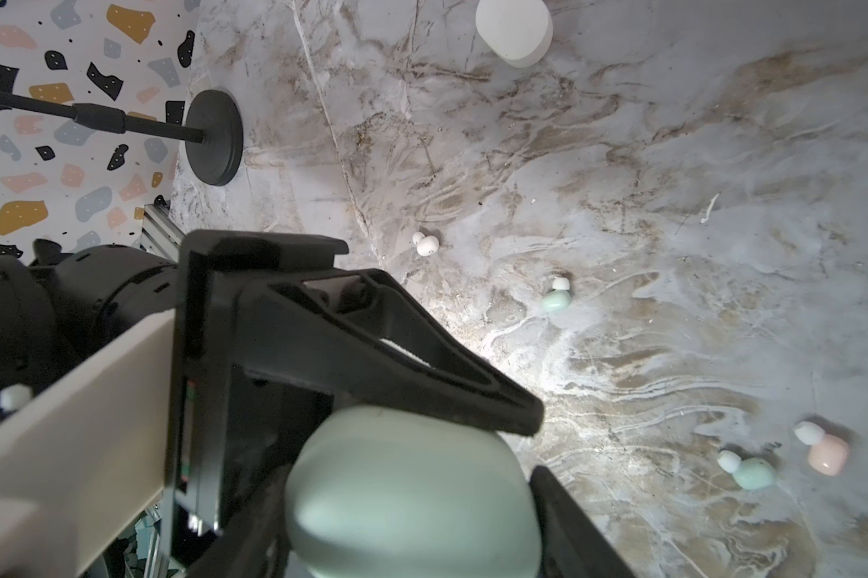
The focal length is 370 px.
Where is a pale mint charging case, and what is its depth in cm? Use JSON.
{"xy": [405, 519], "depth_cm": 7.5}
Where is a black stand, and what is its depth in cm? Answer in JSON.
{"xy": [214, 137], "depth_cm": 47.9}
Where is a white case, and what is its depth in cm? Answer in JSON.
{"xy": [513, 21], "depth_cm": 26.3}
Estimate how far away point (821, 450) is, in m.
0.211
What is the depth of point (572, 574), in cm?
7.1
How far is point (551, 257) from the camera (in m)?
0.290
